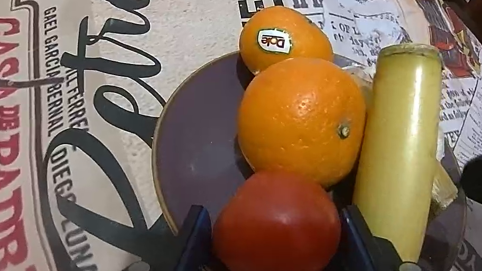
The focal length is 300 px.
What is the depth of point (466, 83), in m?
0.25
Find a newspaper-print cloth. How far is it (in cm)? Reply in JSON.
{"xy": [30, 116], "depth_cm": 15.5}
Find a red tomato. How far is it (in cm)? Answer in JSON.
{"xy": [276, 234], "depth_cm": 8.9}
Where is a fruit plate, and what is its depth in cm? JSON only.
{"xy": [199, 164], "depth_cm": 15.0}
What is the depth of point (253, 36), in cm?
16.6
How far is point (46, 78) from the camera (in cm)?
17.3
